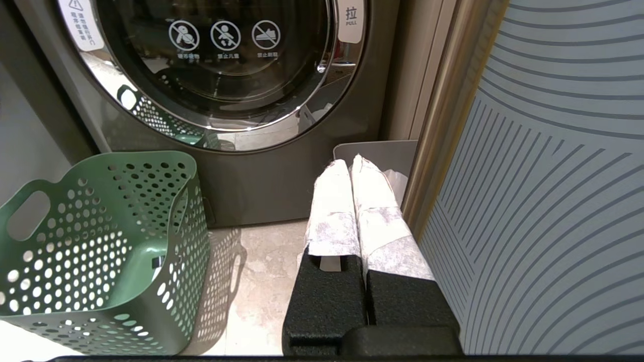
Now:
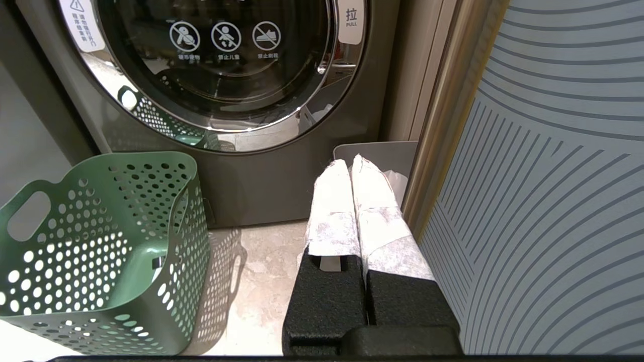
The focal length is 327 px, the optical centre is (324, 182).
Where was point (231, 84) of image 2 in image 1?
[230, 83]
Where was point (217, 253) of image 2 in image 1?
[216, 252]
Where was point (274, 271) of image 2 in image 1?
[274, 271]
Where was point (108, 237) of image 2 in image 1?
[108, 237]
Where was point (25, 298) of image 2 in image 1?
[24, 298]
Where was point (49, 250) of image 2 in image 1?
[49, 250]
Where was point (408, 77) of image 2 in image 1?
[408, 76]
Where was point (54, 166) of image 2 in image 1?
[53, 166]
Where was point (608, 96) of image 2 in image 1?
[609, 94]
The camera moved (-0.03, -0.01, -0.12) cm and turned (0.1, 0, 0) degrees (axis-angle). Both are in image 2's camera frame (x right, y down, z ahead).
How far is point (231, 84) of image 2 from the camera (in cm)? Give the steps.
Match in image 1: (230, 83)
Lens distortion: small
Corrected for the turn = (230, 83) rotated by (-0.1, 0, 0) degrees = (230, 84)
Parallax in x = 230 - 231 = -1 px, too small to triangulate
Depth: about 66.4 cm
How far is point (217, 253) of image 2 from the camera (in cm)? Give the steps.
Match in image 1: (216, 252)
Lens distortion: small
Corrected for the turn = (216, 252) rotated by (-0.1, 0, 0) degrees = (216, 253)
Parallax in x = 216 - 217 = -1 px, too small to triangulate
Depth: about 90.5 cm
